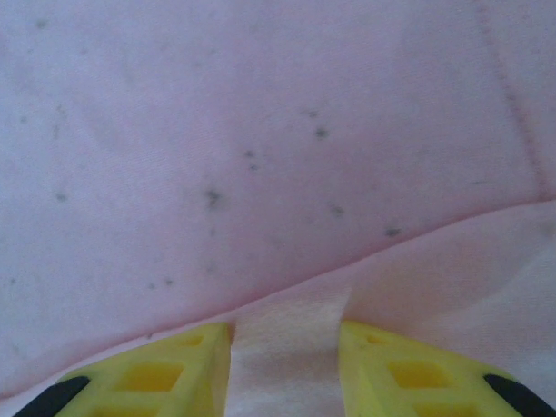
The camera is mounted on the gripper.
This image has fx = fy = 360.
* **point [14, 41] to point [387, 104] depth separation:** 26mm
* **point [309, 101] distance from viewpoint:** 86mm
* **point [234, 310] z distance from camera:** 100mm
* **measured distance point [14, 41] to point [449, 335]:** 148mm
* **lens-to-point [270, 8] distance:** 84mm
